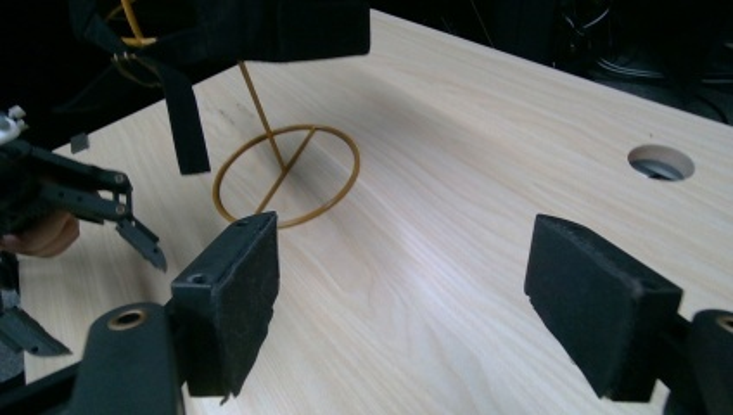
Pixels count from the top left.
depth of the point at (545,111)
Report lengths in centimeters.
The point at (545,111) sits about 40.7 cm away.

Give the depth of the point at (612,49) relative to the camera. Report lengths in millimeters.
The point at (612,49) sits about 1586 mm away.

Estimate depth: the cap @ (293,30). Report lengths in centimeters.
Roughly 22.7 cm from the viewpoint.

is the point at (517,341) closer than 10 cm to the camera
No

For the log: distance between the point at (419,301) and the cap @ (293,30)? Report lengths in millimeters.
204 mm or so.

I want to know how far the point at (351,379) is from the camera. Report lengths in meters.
0.250 m, roughly.

